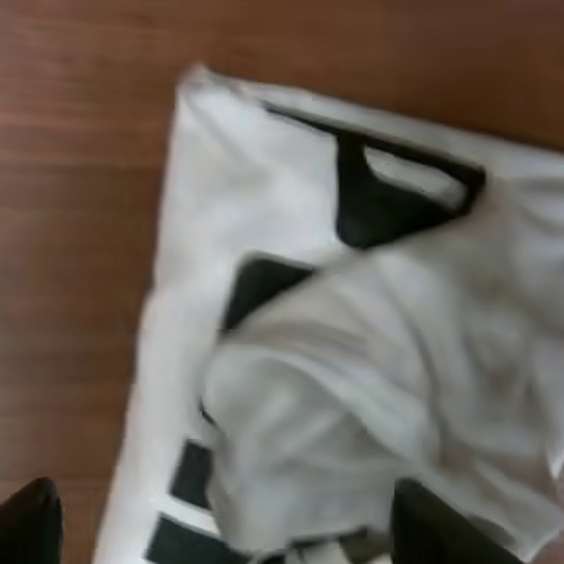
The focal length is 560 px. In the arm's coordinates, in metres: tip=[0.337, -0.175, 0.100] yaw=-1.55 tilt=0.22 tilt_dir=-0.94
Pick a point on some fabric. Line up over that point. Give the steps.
Fabric: pixel (292, 191)
Where the gripper would land: (171, 302)
Gap right in the picture ≈ 0.031 m
Gap up in the picture ≈ 0.044 m
Picture right, in the arm's axes = (cos(yaw), sin(yaw)) = (cos(-1.55), sin(-1.55)) = (0.021, -1.000)
Picture up, in the arm's axes = (-sin(yaw), cos(yaw)) = (1.000, 0.021)
Move = gap right × picture right + gap up × picture up = 0.031 × (0.021, -1.000) + 0.044 × (1.000, 0.021) = (0.045, -0.030) m
Goal = tip + move = (0.337, -0.175) + (0.045, -0.030) = (0.382, -0.205) m
Distance to move = √(0.045² + (-0.030)²) = 0.054 m
Lined up before the move (within 0.02 m)? 0.054 ≥ 0.02, so no
